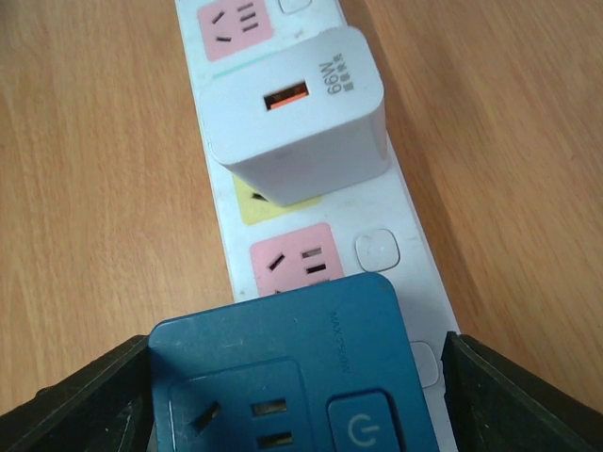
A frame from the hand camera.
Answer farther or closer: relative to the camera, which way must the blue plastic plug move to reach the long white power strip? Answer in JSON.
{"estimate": "farther"}

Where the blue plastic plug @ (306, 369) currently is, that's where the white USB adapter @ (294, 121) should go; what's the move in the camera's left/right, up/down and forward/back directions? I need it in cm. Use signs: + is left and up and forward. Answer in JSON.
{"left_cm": -0.3, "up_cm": -5.8, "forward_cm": -2.3}

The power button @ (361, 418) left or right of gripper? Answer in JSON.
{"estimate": "right"}

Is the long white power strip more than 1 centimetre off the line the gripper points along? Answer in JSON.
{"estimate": true}

